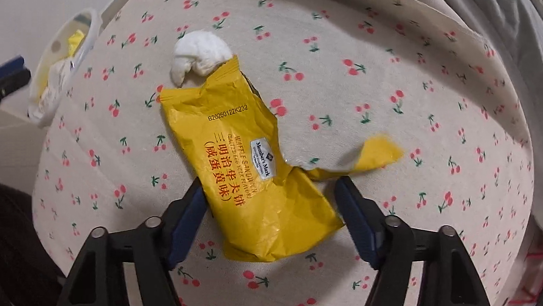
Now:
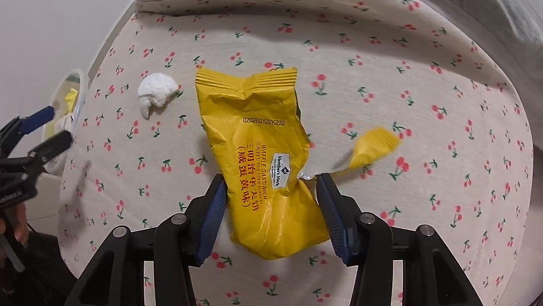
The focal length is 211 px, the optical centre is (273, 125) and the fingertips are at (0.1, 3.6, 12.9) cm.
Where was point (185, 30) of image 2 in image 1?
out of view
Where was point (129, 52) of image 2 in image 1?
[164, 0]
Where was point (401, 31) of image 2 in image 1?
[466, 69]
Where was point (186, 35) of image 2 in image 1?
out of view
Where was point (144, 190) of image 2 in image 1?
[159, 180]
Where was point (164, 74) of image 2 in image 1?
[215, 35]
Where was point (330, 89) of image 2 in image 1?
[406, 109]
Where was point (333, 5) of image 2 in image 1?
[423, 24]
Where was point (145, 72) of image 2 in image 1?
[184, 26]
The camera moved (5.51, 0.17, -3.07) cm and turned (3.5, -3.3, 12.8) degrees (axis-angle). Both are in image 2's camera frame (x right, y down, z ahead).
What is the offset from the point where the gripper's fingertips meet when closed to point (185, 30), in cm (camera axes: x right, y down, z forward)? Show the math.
In image 1: out of view, so can't triangulate
Depth by eye: about 19.2 cm
Right of the camera: about -9.2 cm
Down from the camera: about -9.9 cm
Offset = (right, down, depth) - fingertips = (-9.2, -9.9, 19.2) - (0.1, 3.6, 12.9) = (-9.3, -13.5, 6.3) cm
Between the fingers? no
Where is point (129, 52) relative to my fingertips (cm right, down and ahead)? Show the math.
In image 1: (164, 0)
Lens distortion: too large to triangulate
Depth by eye: about 20.2 cm
Right of the camera: about -17.4 cm
Down from the camera: about -8.8 cm
Offset = (right, down, depth) - fingertips = (-17.4, -8.8, 20.2) - (0.1, 3.6, 12.9) = (-17.5, -12.4, 7.3) cm
Between the fingers? no
